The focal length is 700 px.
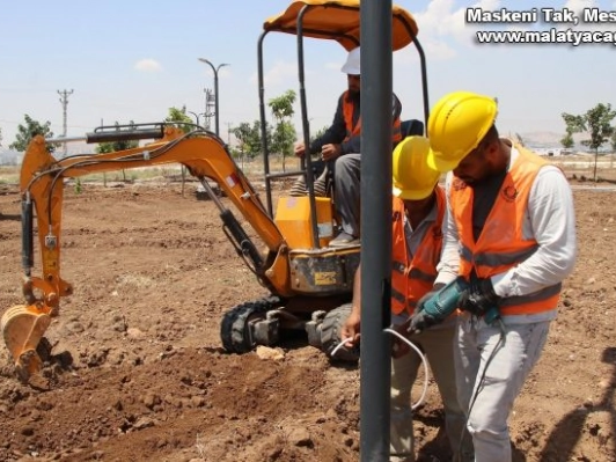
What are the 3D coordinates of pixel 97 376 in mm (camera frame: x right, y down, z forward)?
(-1734, 1204, 5791)

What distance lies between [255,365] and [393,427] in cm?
211

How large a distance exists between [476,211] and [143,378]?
11.5 feet

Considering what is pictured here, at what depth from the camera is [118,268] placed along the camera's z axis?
1140 cm

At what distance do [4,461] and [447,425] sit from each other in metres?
2.81

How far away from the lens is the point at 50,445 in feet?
15.4

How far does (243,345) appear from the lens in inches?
254

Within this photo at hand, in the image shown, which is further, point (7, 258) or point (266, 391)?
point (7, 258)

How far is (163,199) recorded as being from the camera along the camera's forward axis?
74.8ft

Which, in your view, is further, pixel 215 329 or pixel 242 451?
pixel 215 329

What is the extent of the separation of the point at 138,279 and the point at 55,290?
4.60 meters

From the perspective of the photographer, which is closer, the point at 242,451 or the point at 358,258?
the point at 242,451

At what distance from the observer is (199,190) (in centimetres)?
2444

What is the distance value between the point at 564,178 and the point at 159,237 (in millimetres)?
12520

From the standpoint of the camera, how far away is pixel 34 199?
573 centimetres

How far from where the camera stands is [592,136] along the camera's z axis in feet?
92.2

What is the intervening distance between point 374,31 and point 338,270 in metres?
3.97

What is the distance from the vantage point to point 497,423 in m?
3.03

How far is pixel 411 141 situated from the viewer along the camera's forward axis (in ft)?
11.7

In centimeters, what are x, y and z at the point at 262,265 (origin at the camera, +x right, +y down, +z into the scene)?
(-42, 32, 644)

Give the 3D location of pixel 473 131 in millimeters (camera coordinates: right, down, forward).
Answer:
(675, -408, 2885)

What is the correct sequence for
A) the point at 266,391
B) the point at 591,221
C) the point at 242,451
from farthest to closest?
the point at 591,221
the point at 266,391
the point at 242,451

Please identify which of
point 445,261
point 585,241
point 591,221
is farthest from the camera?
point 591,221
